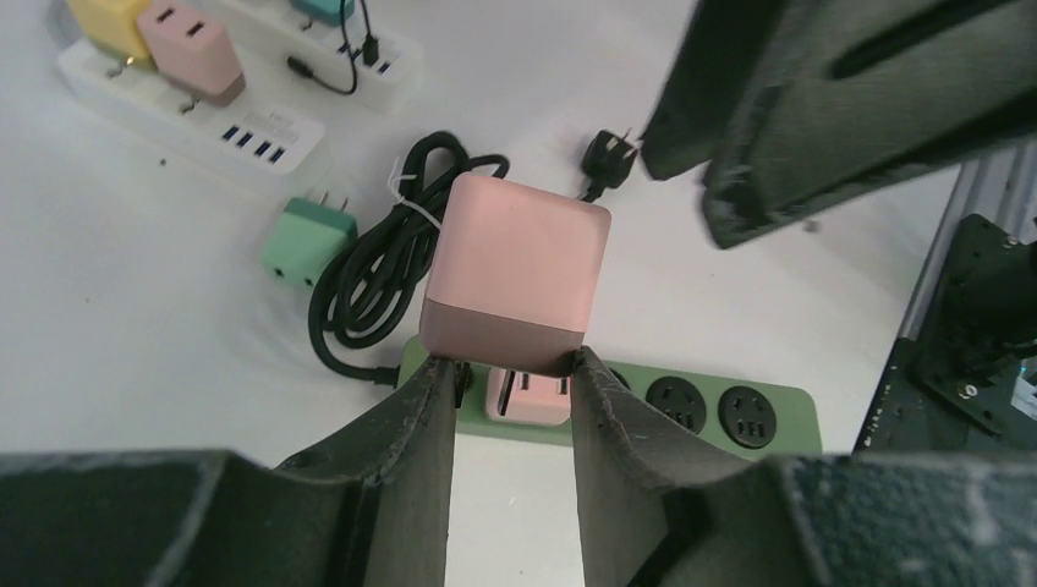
The distance from the camera to the green power strip is 310 mm.
The width of the plug @ <314, 229> is 52 mm.
The Euclidean distance from the green power strip @ <797, 434> to the plug @ <314, 229> measures 308 mm.
Of the adapter @ <527, 398> and the plug @ <314, 229>, the one in front from the camera's view is the adapter.
